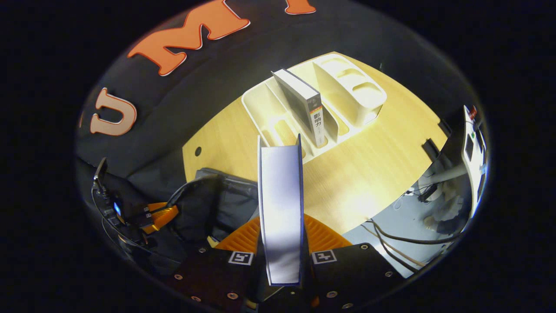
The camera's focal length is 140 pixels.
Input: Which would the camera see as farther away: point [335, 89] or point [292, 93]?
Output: It's point [335, 89].
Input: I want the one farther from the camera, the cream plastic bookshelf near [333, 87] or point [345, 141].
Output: Point [345, 141] lies farther out.
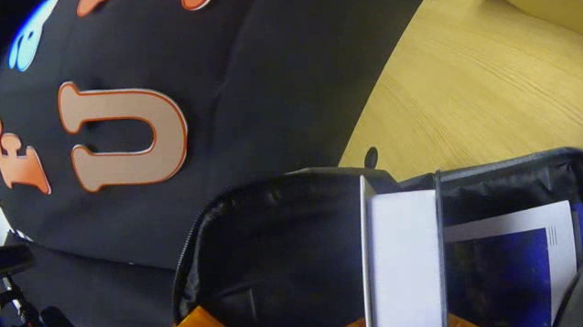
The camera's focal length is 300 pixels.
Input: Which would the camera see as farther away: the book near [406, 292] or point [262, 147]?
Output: It's point [262, 147].
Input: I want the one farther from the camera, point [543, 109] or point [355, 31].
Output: Point [355, 31] lies farther out.
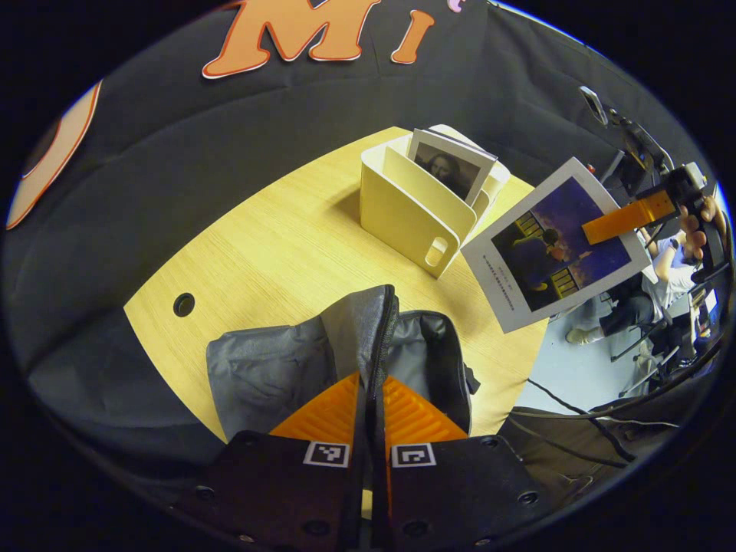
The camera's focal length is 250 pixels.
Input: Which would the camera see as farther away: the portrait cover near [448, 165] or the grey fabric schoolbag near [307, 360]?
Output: It's the portrait cover.
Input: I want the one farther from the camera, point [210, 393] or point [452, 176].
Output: Point [452, 176] lies farther out.
